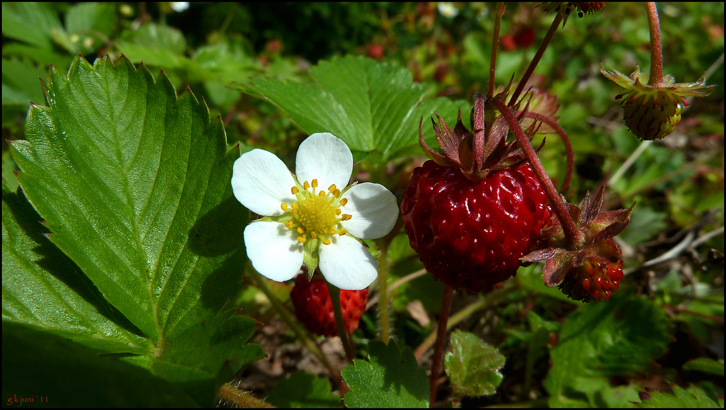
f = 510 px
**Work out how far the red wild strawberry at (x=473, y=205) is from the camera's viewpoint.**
48 millimeters

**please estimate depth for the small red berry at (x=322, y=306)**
62 millimeters

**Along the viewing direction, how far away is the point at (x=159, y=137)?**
53 millimeters

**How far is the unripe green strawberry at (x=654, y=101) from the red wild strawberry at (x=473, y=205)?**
22 millimeters

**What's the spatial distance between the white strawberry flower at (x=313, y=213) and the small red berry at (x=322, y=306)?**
16 millimeters

